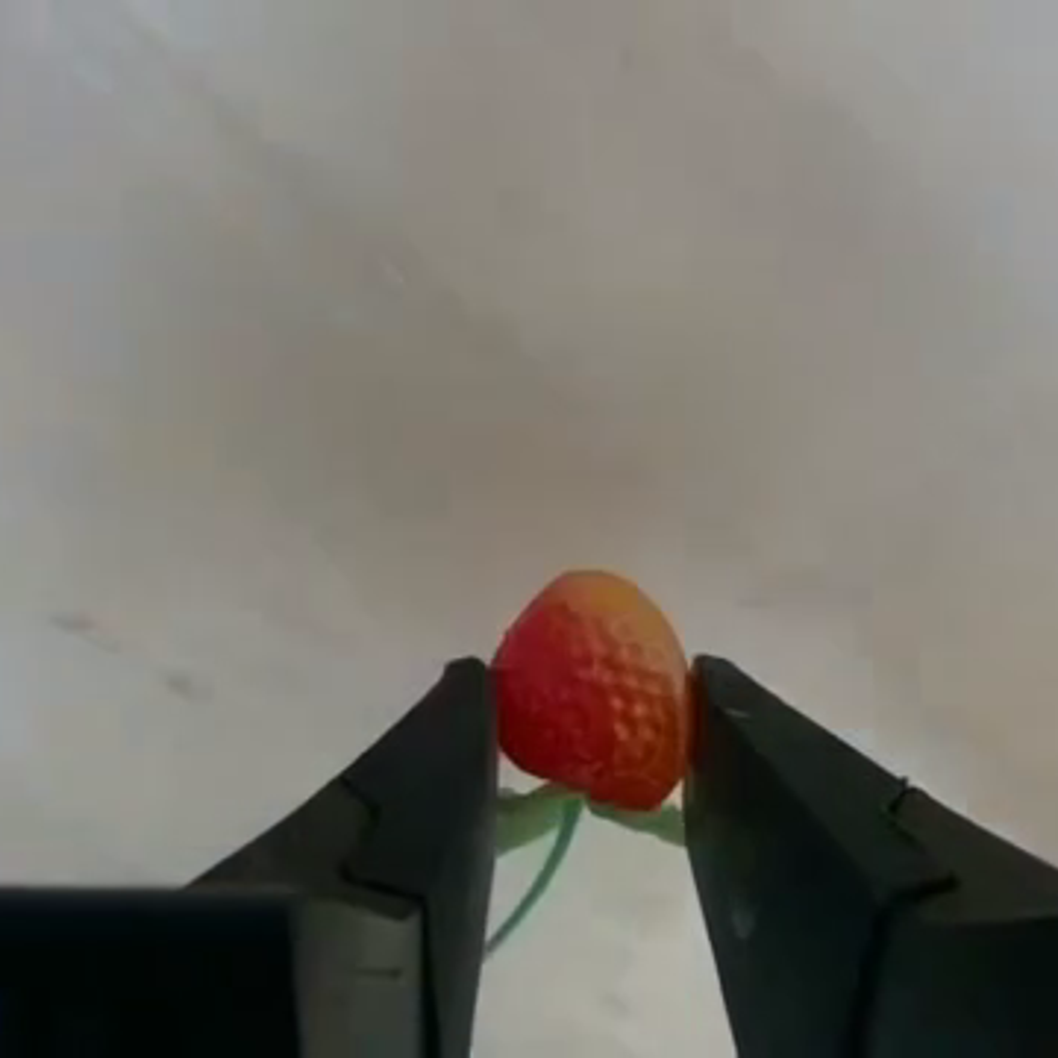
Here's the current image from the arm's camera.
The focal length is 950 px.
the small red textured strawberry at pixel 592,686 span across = 2.0 centimeters
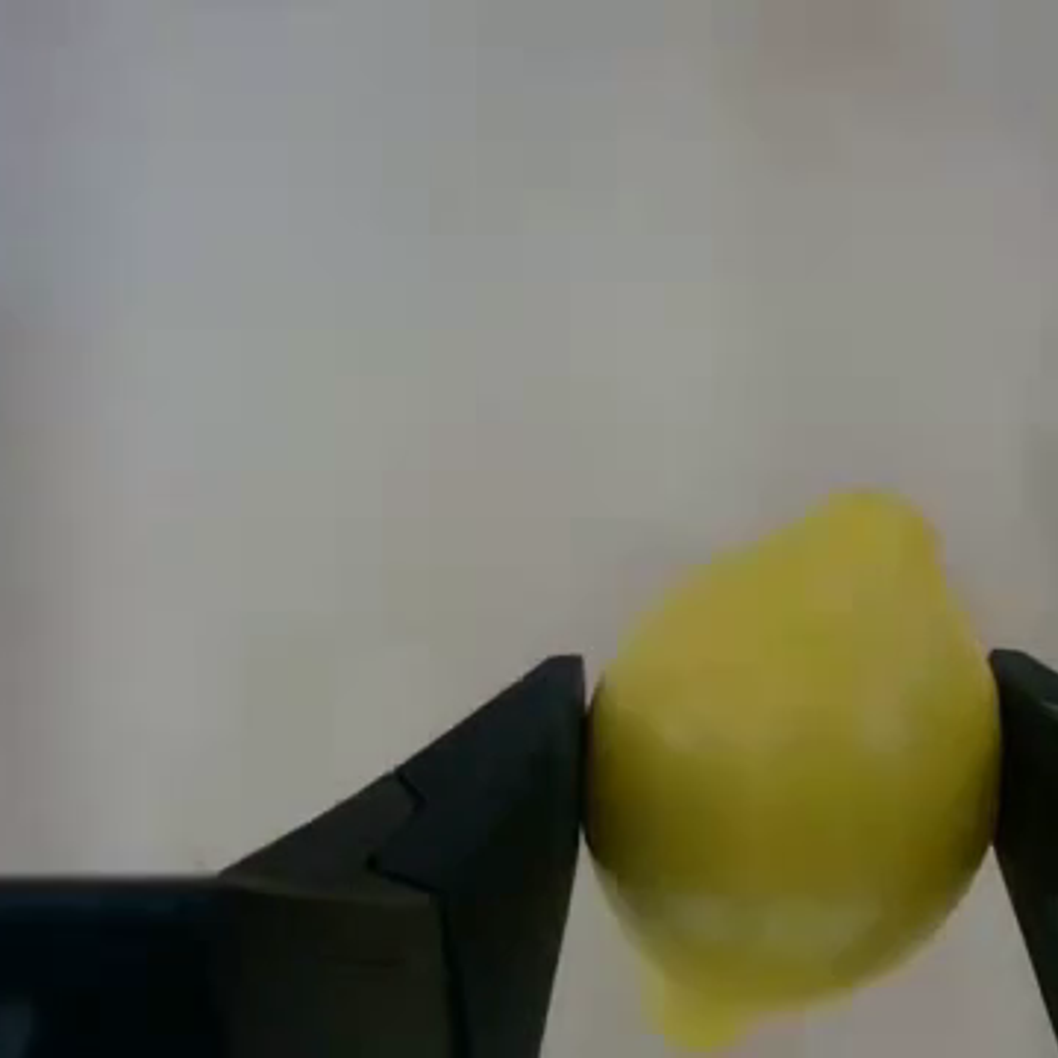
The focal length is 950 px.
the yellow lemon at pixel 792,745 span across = 4.4 centimeters
